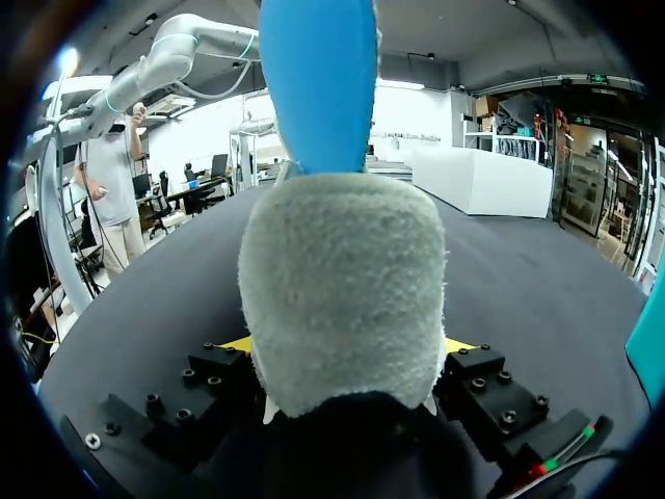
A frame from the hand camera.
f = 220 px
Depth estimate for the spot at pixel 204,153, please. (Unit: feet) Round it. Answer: 13 feet
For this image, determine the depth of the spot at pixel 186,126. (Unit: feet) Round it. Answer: 11 feet
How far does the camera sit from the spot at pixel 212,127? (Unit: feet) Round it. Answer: 12 feet
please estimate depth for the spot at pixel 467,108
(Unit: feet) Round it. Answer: 12 feet
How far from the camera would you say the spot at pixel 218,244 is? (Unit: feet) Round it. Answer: 1 foot
